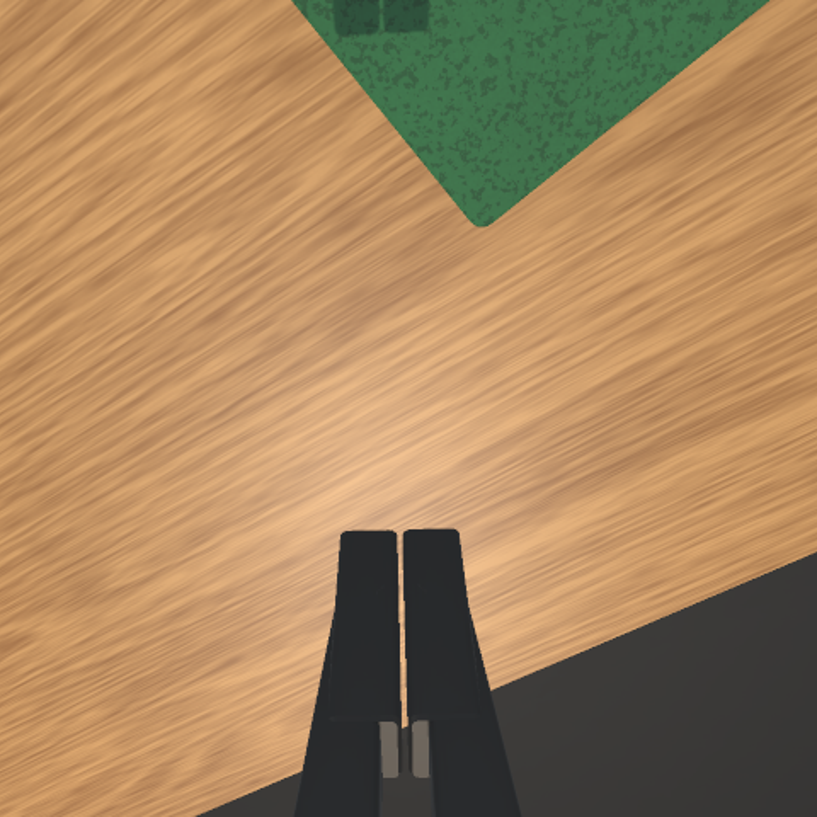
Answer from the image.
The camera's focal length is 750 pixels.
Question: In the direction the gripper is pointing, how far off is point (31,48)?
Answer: About 0.113 m along the axis.

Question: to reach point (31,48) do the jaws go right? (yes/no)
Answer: No

